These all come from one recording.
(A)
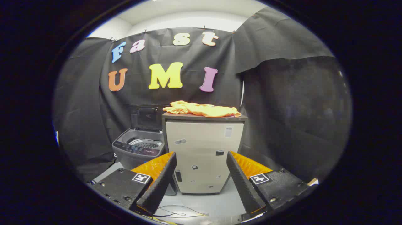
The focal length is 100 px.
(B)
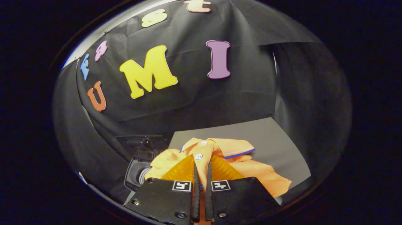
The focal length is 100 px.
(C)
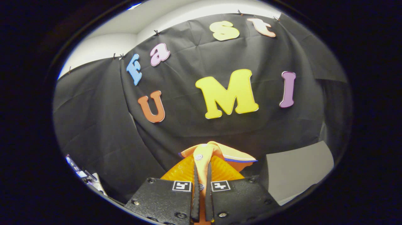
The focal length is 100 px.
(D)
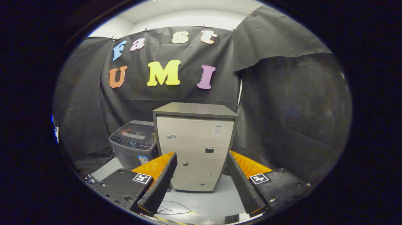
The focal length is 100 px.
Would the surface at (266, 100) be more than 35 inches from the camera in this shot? no
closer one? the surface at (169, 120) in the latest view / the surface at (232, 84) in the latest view the surface at (169, 120) in the latest view
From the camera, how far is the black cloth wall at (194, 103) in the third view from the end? 25.4 inches
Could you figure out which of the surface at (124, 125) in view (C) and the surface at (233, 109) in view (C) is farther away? the surface at (124, 125) in view (C)
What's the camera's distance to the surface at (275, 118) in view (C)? 22.9 inches
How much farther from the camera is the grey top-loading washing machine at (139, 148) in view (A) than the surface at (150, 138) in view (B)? 4.7 inches
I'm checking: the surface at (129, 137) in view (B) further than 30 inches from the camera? no
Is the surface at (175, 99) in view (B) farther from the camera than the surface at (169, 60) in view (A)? no
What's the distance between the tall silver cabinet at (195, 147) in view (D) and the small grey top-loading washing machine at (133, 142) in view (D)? 16.4 inches
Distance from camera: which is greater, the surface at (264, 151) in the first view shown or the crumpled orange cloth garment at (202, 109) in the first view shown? the surface at (264, 151) in the first view shown
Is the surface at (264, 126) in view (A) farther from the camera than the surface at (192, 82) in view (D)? no
